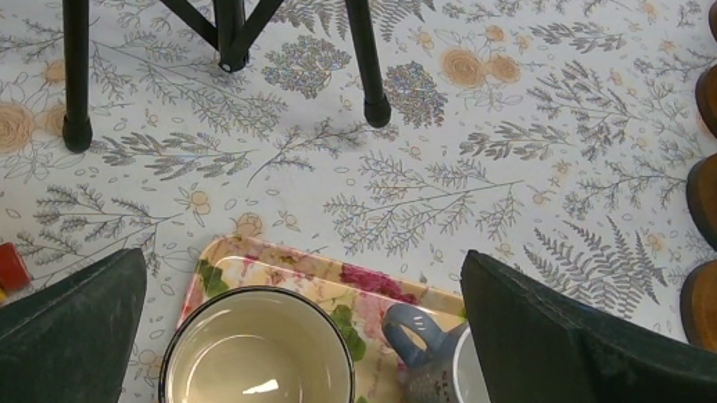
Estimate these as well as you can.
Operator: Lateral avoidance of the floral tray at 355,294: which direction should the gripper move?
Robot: Left.
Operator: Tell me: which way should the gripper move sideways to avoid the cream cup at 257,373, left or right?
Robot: Right.
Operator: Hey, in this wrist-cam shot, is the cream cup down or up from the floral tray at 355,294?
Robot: Down.
